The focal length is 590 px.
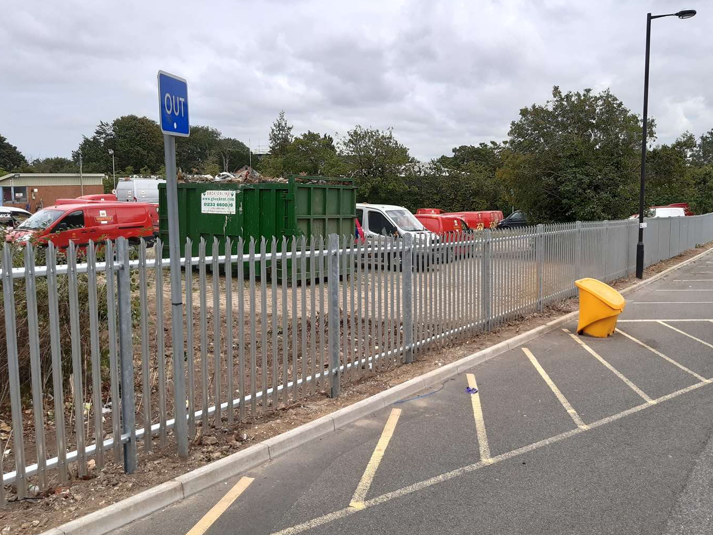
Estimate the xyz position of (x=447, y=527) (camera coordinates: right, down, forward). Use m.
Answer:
(0.60, 1.70, 3.85)

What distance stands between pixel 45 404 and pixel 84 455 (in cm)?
177

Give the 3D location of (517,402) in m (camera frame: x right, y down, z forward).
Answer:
(1.76, 1.48, 6.41)

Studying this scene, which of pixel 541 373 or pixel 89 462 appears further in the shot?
pixel 541 373

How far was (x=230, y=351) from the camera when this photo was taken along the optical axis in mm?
5027

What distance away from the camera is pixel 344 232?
47.6 feet

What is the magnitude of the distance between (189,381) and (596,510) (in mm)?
3211

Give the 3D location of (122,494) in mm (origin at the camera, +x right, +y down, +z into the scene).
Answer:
(-1621, 1568, 4145)

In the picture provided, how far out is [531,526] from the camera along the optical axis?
3.84 metres

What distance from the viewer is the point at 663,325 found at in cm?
1067

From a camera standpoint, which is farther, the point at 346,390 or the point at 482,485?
the point at 346,390

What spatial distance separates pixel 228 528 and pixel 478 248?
6.09 m

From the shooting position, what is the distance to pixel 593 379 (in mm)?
7290

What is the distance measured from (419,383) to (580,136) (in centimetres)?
1795

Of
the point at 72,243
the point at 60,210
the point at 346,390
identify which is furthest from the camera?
the point at 60,210

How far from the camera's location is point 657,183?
22460mm

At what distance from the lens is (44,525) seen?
3.71 meters

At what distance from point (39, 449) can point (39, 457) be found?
0.06 meters

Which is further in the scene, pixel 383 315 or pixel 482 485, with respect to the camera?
pixel 383 315

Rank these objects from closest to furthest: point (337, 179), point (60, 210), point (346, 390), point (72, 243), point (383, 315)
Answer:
1. point (72, 243)
2. point (346, 390)
3. point (383, 315)
4. point (337, 179)
5. point (60, 210)

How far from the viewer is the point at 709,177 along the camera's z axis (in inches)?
1814

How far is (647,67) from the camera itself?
55.7 ft

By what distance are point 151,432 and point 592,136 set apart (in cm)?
2139
